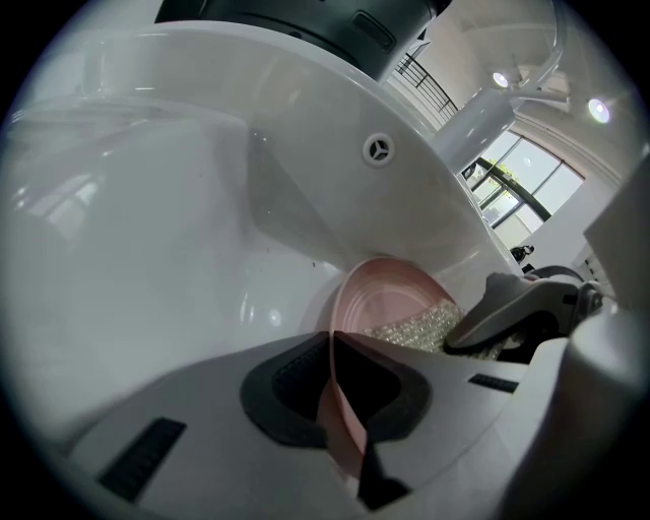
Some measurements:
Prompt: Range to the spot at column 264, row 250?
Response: 4.8 inches

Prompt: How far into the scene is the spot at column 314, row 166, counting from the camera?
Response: 4.2 inches

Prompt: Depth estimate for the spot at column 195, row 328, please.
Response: 2.6 inches

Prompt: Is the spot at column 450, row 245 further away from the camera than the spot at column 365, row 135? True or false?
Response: true

